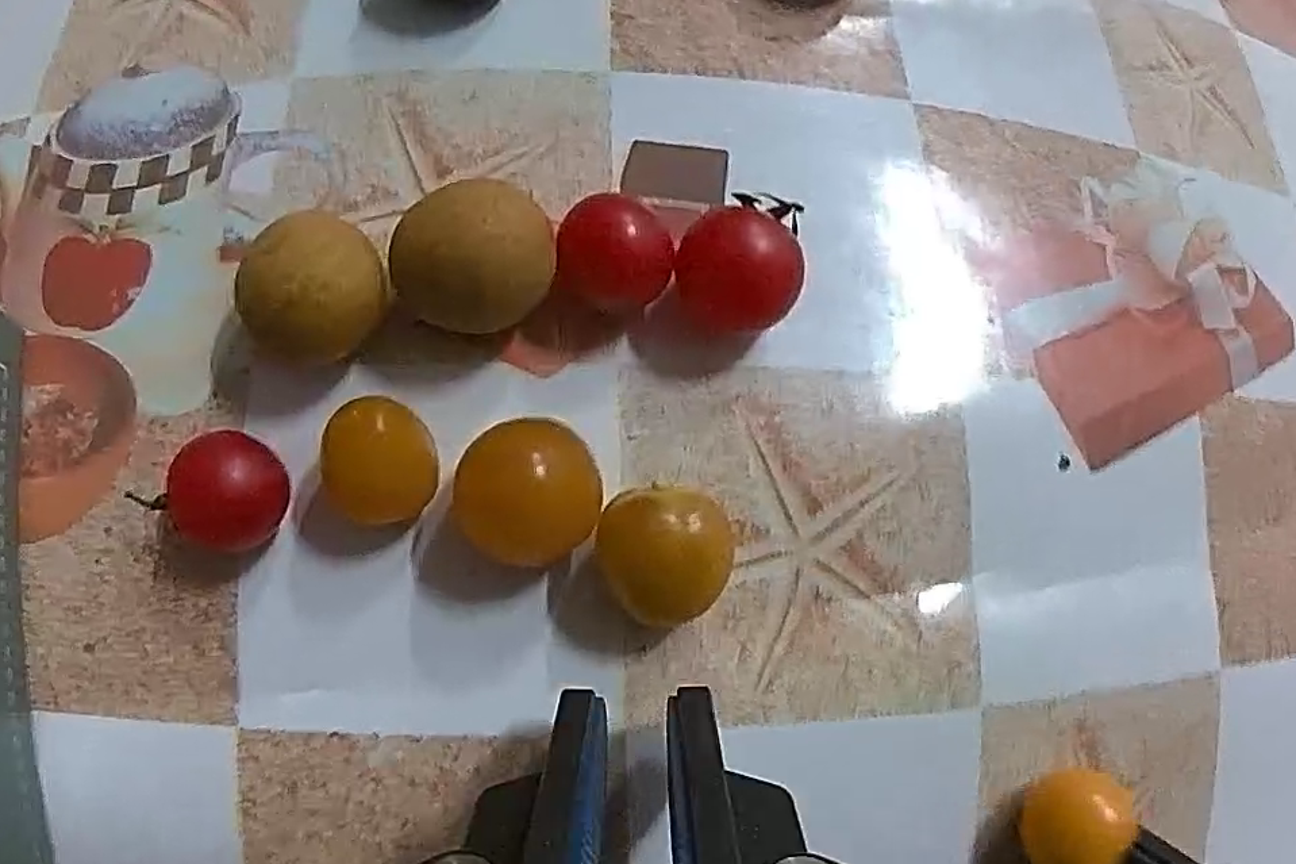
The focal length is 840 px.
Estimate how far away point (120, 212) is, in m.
0.137
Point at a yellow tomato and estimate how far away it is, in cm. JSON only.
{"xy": [662, 553], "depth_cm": 12.5}
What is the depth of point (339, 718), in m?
0.130
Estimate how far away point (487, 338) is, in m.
0.143
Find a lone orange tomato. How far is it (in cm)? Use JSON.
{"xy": [1077, 824], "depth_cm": 12.7}
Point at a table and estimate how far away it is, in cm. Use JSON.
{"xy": [1041, 605], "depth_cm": 14.9}
